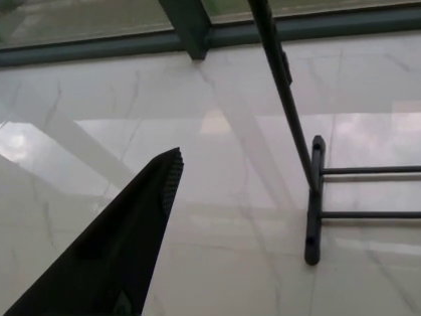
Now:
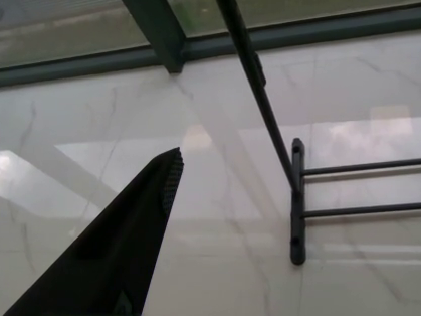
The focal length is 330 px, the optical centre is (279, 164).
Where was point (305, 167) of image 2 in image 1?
[325, 166]
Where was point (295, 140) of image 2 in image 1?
[316, 137]
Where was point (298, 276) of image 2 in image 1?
[311, 277]
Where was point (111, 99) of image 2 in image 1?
[133, 82]
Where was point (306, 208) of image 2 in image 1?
[324, 208]
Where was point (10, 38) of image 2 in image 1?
[39, 16]
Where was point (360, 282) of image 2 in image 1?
[373, 287]
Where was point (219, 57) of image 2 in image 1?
[243, 46]
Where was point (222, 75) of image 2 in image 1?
[245, 65]
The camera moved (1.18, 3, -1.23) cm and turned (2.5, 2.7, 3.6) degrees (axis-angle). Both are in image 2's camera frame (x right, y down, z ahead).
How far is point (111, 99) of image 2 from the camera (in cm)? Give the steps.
In image 1: (133, 82)
Lens distortion: small
Corrected for the turn = (133, 82) rotated by (-2.5, -2.7, -3.6) degrees = (111, 105)
Parallax in y = 105 - 99 = 6 px, too small to triangulate
Depth: about 142.1 cm
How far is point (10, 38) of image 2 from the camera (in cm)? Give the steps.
In image 1: (39, 16)
Lens distortion: small
Corrected for the turn = (39, 16) rotated by (-2.5, -2.7, -3.6) degrees = (10, 44)
Parallax in y = 44 - 38 = 6 px, too small to triangulate
Depth: about 145.4 cm
